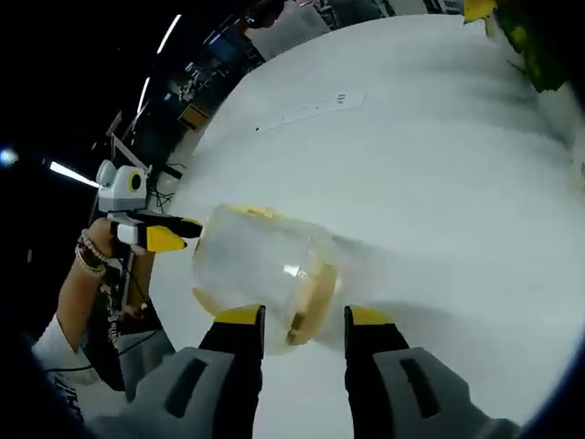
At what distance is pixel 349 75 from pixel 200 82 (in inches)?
216.08

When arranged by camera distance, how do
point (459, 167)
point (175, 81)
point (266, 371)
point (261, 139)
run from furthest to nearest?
point (175, 81) → point (261, 139) → point (266, 371) → point (459, 167)

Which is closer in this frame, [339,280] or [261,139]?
[339,280]

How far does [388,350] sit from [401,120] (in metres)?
0.251

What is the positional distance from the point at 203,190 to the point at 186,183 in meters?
0.213

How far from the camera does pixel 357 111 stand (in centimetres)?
25.0

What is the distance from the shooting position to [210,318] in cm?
28.2

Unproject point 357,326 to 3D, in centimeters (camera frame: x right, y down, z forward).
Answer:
(3.0, 5.5, 8.8)

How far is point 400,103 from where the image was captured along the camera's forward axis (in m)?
0.209

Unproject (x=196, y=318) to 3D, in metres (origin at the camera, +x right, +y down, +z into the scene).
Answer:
(-0.202, 0.190, 0.307)

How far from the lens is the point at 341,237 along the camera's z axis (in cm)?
20.0

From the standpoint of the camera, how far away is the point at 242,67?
3618 mm

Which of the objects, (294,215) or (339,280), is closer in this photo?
(339,280)

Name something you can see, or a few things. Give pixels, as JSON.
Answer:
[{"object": "container", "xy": [257, 271]}]

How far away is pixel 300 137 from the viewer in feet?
0.991

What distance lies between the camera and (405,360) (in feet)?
0.171

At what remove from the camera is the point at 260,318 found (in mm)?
89

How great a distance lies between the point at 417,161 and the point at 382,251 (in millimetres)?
106
